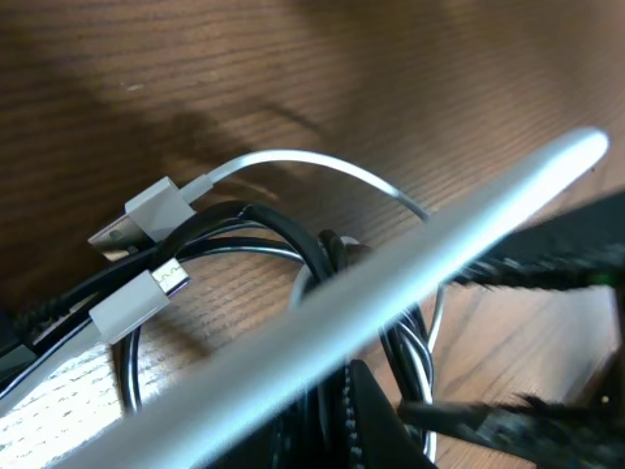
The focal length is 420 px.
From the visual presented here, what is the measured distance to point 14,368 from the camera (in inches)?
3.92

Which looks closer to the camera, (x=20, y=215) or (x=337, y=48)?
(x=20, y=215)

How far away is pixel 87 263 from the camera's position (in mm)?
111

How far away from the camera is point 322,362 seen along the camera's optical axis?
0.09m

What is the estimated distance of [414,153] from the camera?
0.19 metres

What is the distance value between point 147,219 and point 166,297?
0.069 ft

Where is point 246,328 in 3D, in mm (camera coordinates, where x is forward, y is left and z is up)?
(144, 22, -32)

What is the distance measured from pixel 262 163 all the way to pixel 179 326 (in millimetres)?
58

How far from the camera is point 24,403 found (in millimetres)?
105

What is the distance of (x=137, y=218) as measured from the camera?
105mm

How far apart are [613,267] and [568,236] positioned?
0.43 inches

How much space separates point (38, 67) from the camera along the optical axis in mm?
100

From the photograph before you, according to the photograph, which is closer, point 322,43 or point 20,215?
point 20,215

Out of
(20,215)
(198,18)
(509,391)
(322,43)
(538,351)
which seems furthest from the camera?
(538,351)

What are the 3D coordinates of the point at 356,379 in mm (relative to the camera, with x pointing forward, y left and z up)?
(81, -8, -28)

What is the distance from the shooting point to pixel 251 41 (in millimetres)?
134

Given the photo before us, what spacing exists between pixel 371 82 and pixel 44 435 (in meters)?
0.16
